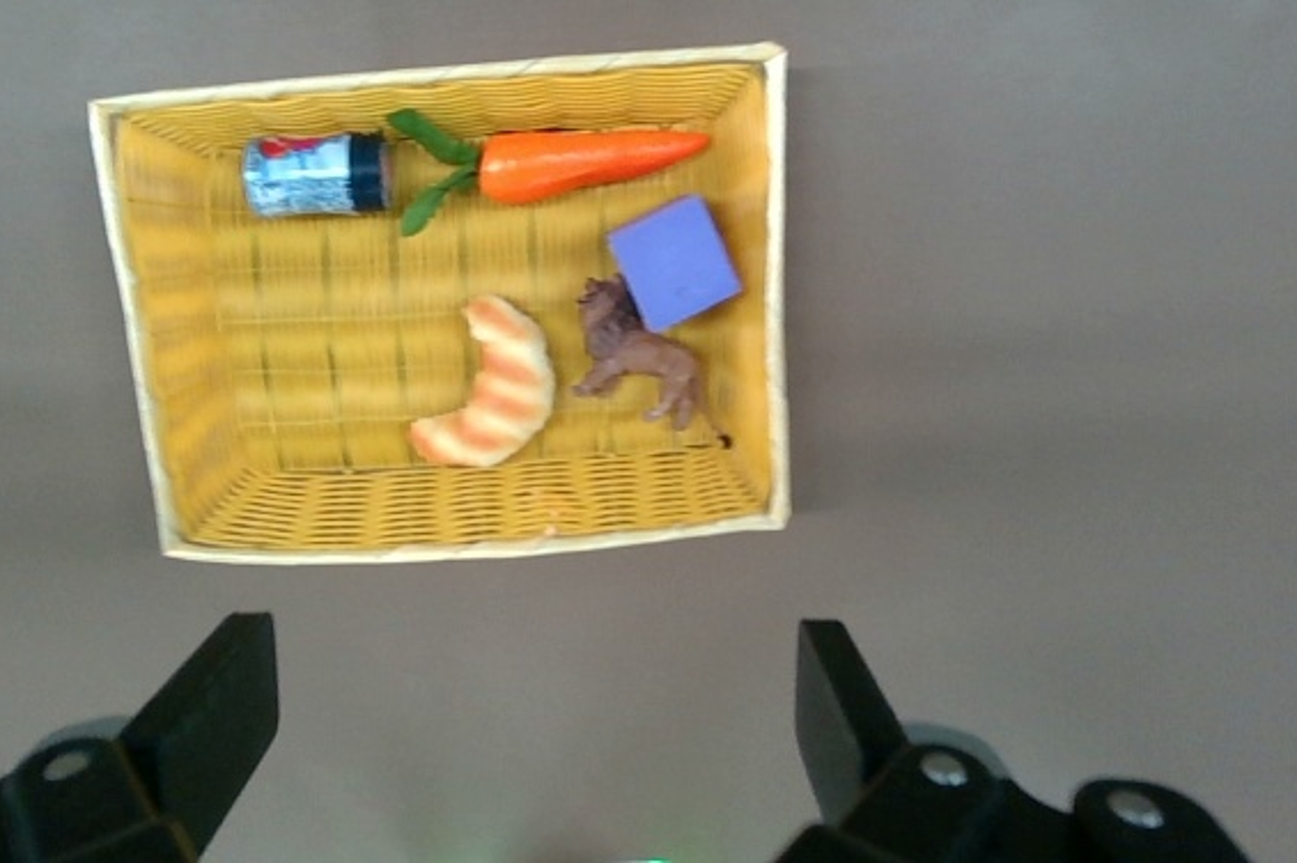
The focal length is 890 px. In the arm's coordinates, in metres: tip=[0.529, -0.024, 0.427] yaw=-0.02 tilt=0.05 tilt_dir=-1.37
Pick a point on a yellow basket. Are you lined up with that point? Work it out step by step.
Yellow basket: pixel (451, 311)
Where the gripper would land: (574, 301)
Error right in the image ≈ -0.081 m
Error up in the image ≈ -0.005 m
Image right, in the arm's axes = (cos(yaw), sin(yaw)) = (cos(-0.02), sin(-0.02)) = (1.000, -0.020)
Image up, in the arm's axes = (-sin(yaw), cos(yaw)) = (0.020, 1.000)
Move = error right × image right + error up × image up = -0.081 × (1.000, -0.020) + (-0.005) × (0.020, 1.000) = (-0.081, -0.003) m
Goal = tip + move = (0.529, -0.024) + (-0.081, -0.003) = (0.448, -0.027) m
Distance to move = √((-0.081)² + (-0.003)²) = 0.081 m
Lined up (within 0.02 m)? 0.081 ≥ 0.02, so no
